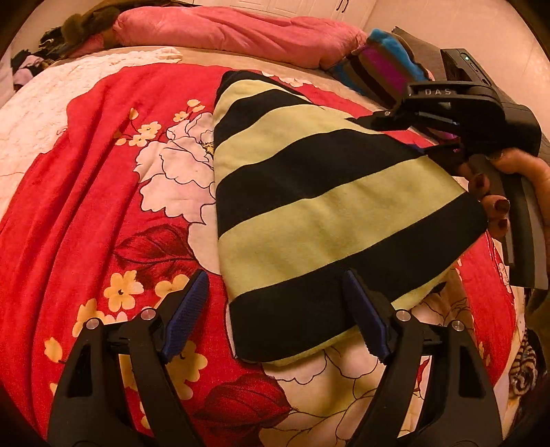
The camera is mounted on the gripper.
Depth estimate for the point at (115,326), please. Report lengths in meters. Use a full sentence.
From where the picture was taken, the point at (115,326) is about 0.062 meters away.
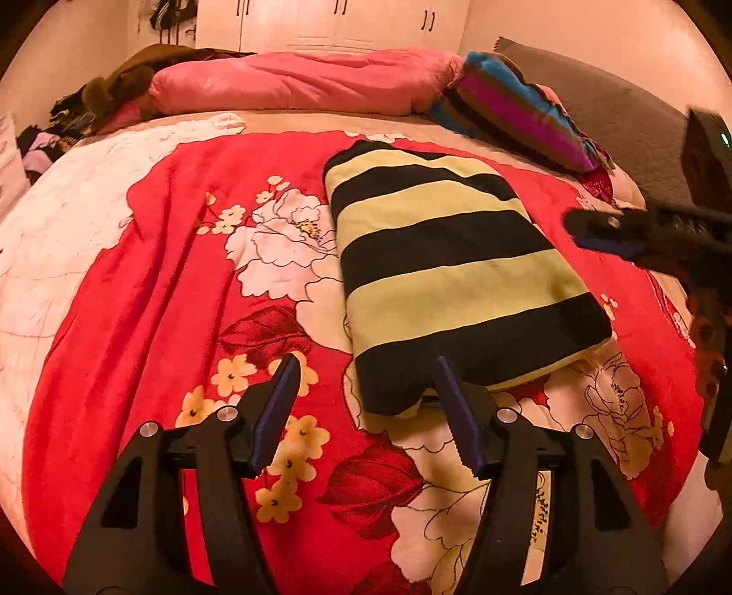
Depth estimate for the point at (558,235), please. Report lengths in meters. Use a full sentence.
From where the picture was taken, the point at (558,235) is about 0.338 meters away.
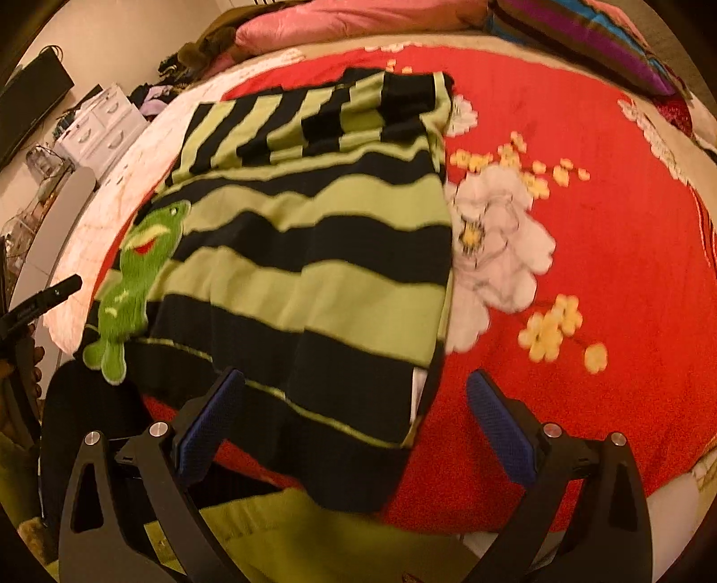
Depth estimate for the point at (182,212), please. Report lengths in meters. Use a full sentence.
From where the picture was taken, the point at (182,212) is about 0.260 meters away.
